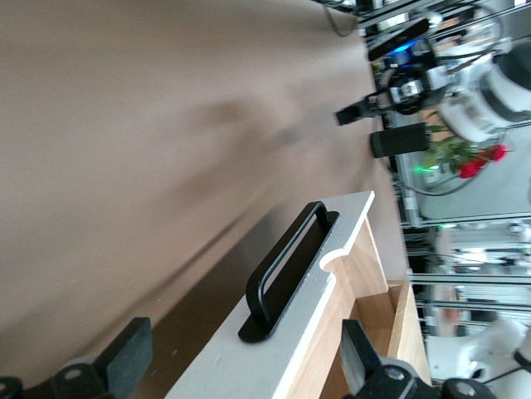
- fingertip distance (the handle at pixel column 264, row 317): 0.060 meters
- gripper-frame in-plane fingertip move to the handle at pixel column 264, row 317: right 0.008 meters / down 0.022 meters
